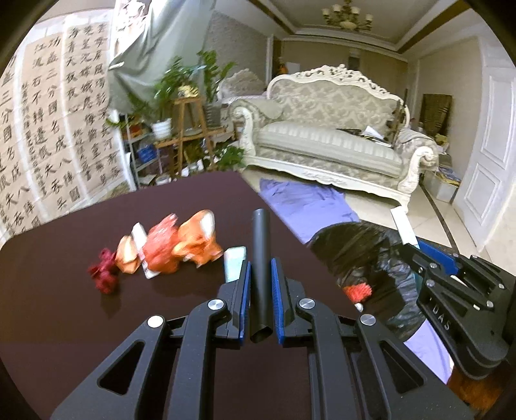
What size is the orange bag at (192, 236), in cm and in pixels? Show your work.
True size ≈ 5.1 cm
Endpoints: (188, 219), (200, 266)
Size in the image = √((200 - 188)² + (266 - 219)²) = 49 px
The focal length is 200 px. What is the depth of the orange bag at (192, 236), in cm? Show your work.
Distance = focal length · true size / size in the image = 200 · 5.1 / 49 = 20.8 cm
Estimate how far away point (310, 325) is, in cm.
6.9
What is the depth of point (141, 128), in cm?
122.7
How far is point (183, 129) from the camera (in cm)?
126.5
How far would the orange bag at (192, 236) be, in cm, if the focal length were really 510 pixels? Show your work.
Distance = focal length · true size / size in the image = 510 · 5.1 / 49 = 53.1 cm
